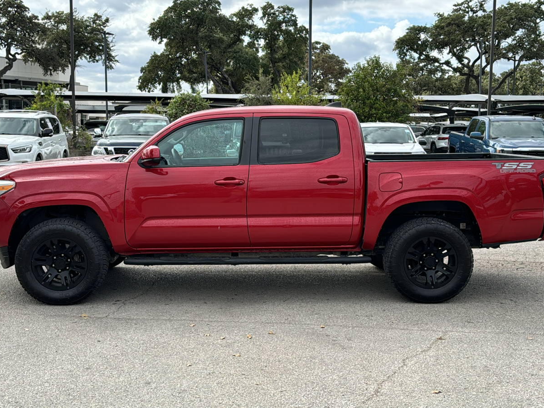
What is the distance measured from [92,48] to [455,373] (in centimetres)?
5564

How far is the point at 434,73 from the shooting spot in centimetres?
5797

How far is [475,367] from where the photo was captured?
461 cm

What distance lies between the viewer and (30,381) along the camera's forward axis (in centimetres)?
432

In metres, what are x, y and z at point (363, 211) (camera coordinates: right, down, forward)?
(0.83, 0.07, 6.10)

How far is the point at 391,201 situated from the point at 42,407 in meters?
3.44

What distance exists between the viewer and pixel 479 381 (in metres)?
4.36

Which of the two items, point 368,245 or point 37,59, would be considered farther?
point 37,59

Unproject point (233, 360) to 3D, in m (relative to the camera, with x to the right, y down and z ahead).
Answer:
(-0.27, 1.10, 4.73)

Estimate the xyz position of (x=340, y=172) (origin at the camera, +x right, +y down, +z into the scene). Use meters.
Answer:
(0.61, -0.28, 6.03)

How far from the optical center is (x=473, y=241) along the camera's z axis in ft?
21.4

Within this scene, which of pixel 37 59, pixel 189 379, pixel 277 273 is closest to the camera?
pixel 189 379

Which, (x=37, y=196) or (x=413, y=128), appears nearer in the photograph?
(x=37, y=196)

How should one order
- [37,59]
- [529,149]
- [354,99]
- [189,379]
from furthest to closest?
[37,59] > [354,99] > [529,149] > [189,379]

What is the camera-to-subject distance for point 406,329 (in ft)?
17.9

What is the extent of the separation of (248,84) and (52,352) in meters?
26.1

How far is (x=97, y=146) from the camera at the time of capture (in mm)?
16018

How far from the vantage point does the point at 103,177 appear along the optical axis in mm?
5982

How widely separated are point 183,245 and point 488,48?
174ft

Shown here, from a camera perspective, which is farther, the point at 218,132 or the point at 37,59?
the point at 37,59

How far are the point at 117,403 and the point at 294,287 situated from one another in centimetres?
313

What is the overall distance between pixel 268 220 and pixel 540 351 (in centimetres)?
246

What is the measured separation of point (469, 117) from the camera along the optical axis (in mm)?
69122
